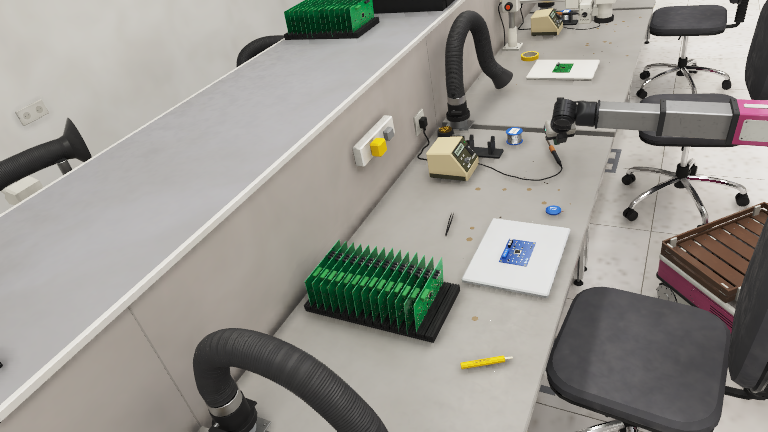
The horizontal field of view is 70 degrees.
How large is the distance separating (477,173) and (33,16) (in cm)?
256.7

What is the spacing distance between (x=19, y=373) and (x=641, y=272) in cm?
236.2

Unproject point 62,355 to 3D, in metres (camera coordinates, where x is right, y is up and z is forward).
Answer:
(-0.571, -0.248, 0.972)

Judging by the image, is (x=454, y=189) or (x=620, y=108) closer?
(x=620, y=108)

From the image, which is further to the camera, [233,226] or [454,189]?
[454,189]

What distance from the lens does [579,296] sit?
1.742 m

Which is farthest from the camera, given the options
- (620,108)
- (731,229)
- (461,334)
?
(731,229)

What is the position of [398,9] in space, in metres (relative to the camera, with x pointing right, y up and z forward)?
(0.064, 0.915, 2.425)

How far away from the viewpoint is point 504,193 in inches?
73.67

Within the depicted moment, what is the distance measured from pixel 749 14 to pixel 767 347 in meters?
4.797

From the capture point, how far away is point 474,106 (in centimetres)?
247.2

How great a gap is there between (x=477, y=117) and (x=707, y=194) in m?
1.402

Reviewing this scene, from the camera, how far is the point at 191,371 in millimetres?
1266

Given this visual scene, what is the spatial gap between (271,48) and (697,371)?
1928 mm

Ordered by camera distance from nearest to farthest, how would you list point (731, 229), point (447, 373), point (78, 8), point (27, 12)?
point (447, 373) → point (731, 229) → point (27, 12) → point (78, 8)

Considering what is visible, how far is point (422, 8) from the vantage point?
2.373 m

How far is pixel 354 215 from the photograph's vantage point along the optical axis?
1845mm

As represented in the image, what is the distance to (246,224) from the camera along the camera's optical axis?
137.0 centimetres

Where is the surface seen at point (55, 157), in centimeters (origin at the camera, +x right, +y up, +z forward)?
(-101.0, 18.0, 168.3)

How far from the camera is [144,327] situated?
1131mm

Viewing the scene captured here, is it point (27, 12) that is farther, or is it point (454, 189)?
point (27, 12)

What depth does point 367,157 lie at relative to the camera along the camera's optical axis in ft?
5.913

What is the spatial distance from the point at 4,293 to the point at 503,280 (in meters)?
1.184
